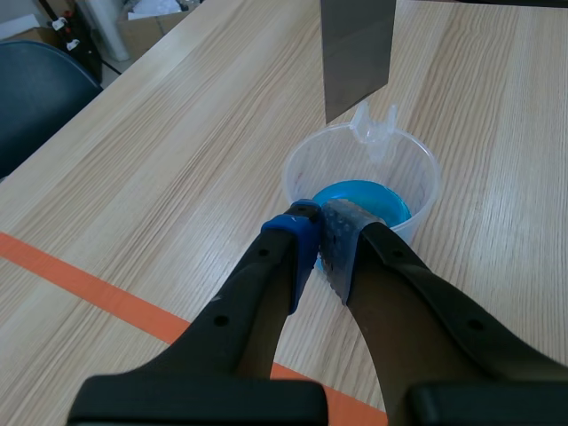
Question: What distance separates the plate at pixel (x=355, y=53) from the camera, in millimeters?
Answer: Roughly 152 mm from the viewpoint.

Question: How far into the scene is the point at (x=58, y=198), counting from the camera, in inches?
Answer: It's 14.2 in away.

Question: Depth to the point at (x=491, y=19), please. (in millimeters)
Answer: It's about 445 mm away.

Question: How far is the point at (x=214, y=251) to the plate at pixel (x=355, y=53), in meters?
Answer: Just about 0.198 m.

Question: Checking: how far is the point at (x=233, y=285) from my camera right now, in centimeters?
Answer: Looks like 8.0 cm.

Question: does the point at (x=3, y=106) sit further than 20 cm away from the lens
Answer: Yes

